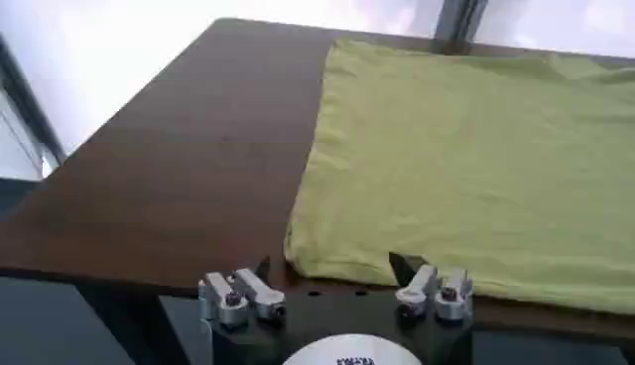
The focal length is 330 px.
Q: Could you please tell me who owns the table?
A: I'm sorry, but I can't tell who owns the table from this photo.
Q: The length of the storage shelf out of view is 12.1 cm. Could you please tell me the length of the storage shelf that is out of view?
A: 12.1 cm
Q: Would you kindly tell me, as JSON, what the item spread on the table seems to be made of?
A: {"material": "fabric"}
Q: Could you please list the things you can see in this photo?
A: I can see a dark table, a yellow-green cloth lying on it, and part of a robot gripper.
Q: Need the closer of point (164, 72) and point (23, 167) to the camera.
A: Point (164, 72).
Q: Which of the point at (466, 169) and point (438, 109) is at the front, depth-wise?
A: The point at (466, 169).
